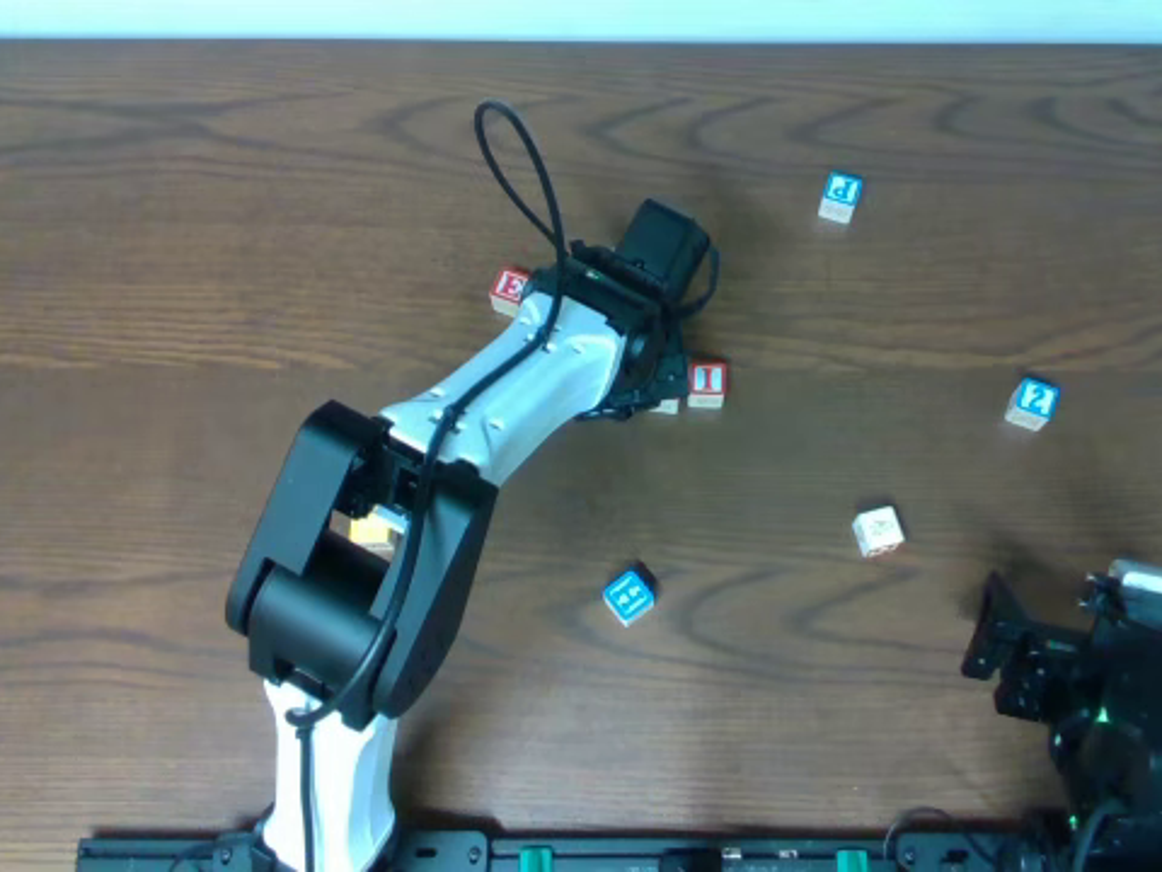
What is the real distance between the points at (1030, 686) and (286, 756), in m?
0.466
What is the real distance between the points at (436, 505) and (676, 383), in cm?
38.1
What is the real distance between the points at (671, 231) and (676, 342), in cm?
13.4
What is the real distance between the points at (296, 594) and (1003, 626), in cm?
45.4
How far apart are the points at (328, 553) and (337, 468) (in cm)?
5.1
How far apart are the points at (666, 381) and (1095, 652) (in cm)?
35.6
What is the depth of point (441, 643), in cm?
53.6
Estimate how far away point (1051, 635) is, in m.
0.723
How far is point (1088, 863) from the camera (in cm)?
61.8
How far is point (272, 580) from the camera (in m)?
0.509
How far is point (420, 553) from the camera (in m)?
0.488
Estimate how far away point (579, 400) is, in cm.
63.7
